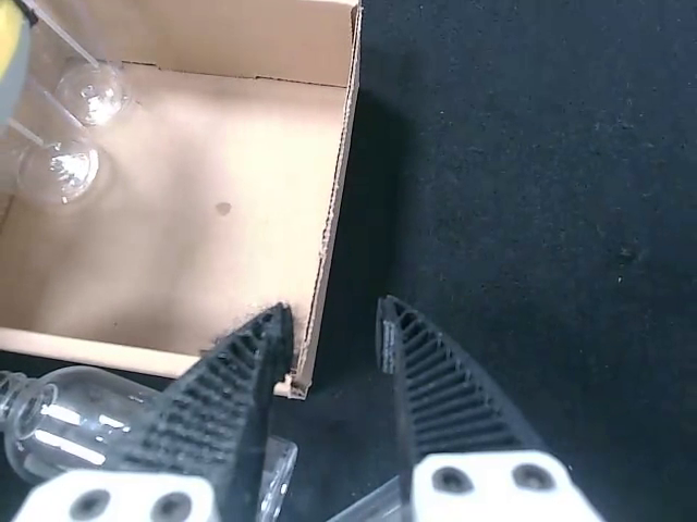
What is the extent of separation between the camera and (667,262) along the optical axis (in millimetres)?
211

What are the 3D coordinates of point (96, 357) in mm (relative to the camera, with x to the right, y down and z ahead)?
(-85, 36, 172)

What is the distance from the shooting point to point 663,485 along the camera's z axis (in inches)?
7.23

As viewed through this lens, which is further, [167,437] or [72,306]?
[72,306]

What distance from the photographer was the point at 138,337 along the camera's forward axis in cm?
20.7

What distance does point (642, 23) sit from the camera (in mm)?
253

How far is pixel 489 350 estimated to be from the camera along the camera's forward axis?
20.1 centimetres

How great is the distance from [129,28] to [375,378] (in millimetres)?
192

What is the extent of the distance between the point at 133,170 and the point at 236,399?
0.170m

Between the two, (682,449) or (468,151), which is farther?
(468,151)

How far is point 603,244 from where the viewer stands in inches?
8.46

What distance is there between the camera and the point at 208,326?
8.16 inches

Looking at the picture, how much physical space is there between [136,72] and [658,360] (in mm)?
272

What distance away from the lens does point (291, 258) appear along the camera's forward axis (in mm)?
216

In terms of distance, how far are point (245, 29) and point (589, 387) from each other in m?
0.207

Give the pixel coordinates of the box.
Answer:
[196,238]

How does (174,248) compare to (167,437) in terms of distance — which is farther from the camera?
(174,248)

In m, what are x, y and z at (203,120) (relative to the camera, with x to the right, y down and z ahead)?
(-0.068, -0.065, 0.241)
